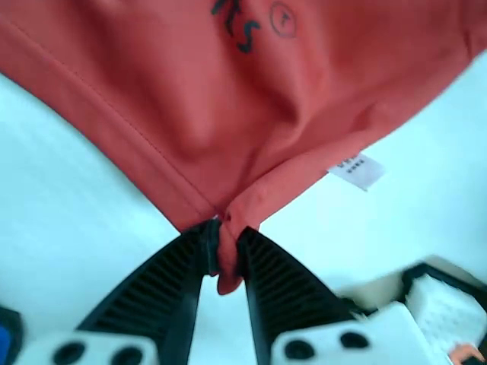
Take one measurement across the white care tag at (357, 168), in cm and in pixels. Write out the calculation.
Physical size ~ 1.6 cm
Opposite edges: (350, 183), (364, 155)
Apparent size = sqrt((364 - 350)**2 + (183 - 155)**2) = 31 px
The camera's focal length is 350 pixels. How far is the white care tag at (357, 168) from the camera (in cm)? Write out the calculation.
Depth = focal length * physical size / apparent size = 350 * 1.6 / 31 = 18.1 cm
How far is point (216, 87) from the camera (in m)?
0.144
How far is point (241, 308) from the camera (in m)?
0.220
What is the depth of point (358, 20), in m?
0.147
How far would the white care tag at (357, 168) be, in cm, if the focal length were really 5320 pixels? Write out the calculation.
Depth = focal length * physical size / apparent size = 5320 * 1.6 / 31 = 274.6 cm
